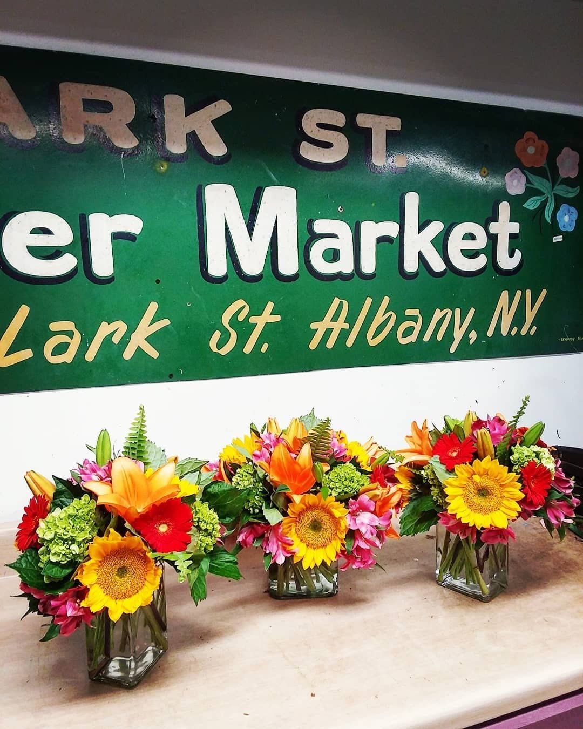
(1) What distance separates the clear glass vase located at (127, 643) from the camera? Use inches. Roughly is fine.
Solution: 41 inches.
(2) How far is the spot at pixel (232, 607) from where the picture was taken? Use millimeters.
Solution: 1235 millimeters.
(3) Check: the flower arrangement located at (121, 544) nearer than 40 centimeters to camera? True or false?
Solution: False.
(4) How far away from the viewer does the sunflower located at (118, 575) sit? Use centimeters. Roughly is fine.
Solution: 97 centimeters.
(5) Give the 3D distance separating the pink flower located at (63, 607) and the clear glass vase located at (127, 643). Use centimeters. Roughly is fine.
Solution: 13 centimeters.
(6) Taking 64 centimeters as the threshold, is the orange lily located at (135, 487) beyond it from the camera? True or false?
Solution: True.
